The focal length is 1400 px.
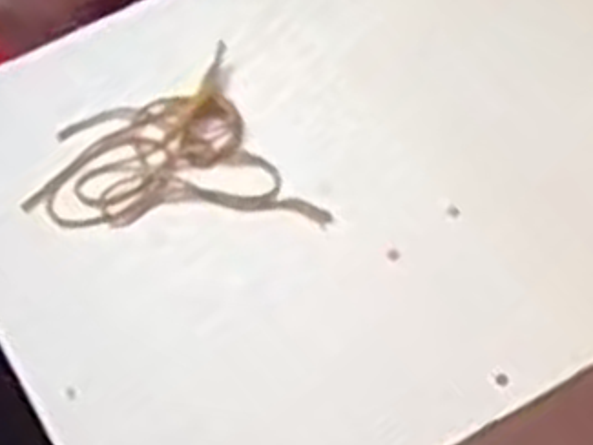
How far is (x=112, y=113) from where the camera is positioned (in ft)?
2.08

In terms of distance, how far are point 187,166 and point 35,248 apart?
0.246ft

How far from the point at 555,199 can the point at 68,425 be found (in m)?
0.22

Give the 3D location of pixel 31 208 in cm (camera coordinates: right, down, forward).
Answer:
(-11.5, -0.6, 61.3)

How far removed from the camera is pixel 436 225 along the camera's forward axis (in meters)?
0.59

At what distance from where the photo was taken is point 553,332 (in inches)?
21.88

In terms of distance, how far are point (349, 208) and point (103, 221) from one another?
107 mm

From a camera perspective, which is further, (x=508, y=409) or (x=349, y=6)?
(x=349, y=6)

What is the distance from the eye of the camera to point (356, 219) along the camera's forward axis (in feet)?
1.96

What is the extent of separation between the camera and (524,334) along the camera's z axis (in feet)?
1.82

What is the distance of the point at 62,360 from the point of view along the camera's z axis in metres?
0.57

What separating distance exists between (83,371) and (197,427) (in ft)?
0.18

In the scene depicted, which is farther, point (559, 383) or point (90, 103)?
point (90, 103)

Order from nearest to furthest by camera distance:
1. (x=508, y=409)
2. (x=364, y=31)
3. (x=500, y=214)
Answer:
(x=508, y=409) < (x=500, y=214) < (x=364, y=31)

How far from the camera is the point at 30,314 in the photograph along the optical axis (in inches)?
22.95

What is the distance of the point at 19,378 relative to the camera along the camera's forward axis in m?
0.57

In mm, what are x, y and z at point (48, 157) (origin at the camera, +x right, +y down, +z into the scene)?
(-110, -29, 624)

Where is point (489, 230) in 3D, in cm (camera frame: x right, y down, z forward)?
(8.2, 0.3, 58.7)

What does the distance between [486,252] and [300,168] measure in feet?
0.30

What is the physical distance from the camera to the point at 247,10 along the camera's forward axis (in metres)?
0.66

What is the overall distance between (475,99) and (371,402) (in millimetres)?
162

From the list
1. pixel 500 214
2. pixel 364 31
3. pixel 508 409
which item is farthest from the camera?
pixel 364 31
